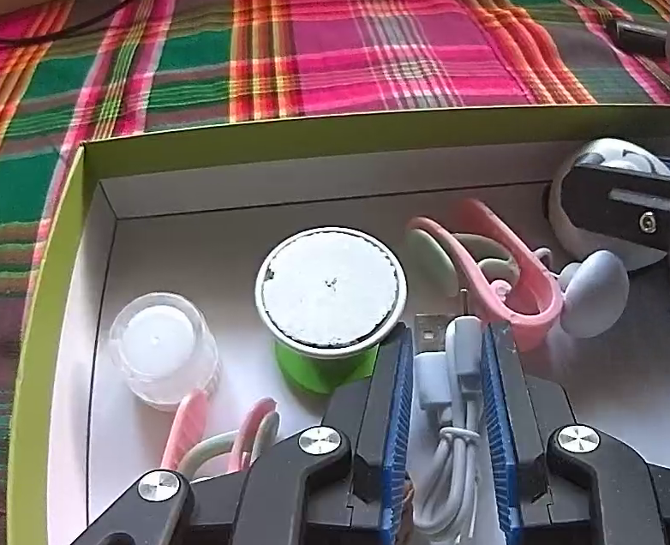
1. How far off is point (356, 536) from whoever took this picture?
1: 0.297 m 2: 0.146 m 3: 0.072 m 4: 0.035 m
3
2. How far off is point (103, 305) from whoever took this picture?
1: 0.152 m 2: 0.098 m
1
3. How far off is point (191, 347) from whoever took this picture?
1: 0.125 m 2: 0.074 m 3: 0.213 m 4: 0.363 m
1
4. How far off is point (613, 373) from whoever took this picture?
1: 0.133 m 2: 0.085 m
1
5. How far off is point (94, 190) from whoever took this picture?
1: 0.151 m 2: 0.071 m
1
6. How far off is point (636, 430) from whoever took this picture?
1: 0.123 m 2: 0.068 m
1
